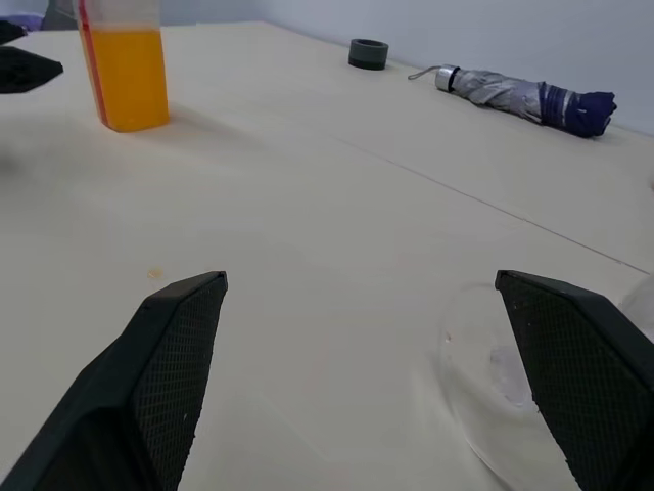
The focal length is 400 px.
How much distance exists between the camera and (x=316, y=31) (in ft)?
2.727

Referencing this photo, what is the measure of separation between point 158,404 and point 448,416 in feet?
0.476

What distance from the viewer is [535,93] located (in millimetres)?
522

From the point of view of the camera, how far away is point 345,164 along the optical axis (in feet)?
1.194

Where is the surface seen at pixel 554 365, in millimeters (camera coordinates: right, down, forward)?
(46, 23, 78)

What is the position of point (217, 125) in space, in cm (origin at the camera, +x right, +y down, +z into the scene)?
(-10.5, -12.2, 40.4)

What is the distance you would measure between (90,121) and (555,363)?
0.428 metres

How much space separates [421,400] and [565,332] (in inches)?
4.57

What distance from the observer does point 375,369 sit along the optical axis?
0.189m

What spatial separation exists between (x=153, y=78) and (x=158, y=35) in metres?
0.037

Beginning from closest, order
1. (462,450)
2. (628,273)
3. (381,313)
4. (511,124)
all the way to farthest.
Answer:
(462,450) < (381,313) < (628,273) < (511,124)

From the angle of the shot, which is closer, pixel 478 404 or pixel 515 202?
pixel 478 404

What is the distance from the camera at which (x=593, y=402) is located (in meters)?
0.067

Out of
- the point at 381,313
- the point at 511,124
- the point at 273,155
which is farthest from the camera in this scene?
the point at 511,124

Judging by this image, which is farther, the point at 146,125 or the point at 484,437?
the point at 146,125

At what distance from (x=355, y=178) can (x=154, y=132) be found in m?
0.193

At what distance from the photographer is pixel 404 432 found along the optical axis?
0.165 metres

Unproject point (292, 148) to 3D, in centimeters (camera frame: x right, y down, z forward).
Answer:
(-2.7, -9.1, 37.7)

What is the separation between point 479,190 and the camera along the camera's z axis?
1.164ft

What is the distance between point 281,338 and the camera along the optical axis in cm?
19.6

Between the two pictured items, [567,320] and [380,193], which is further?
[380,193]

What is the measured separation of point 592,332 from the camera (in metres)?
0.068
